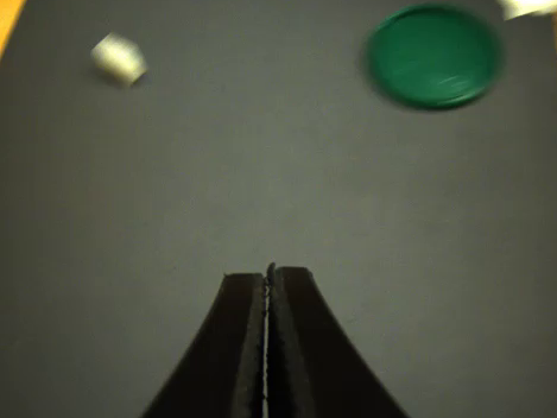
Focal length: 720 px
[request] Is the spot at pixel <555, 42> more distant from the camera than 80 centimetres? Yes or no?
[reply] no
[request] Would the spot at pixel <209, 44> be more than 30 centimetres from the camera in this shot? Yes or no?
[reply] yes
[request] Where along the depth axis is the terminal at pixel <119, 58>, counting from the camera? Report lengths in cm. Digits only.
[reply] 48.2
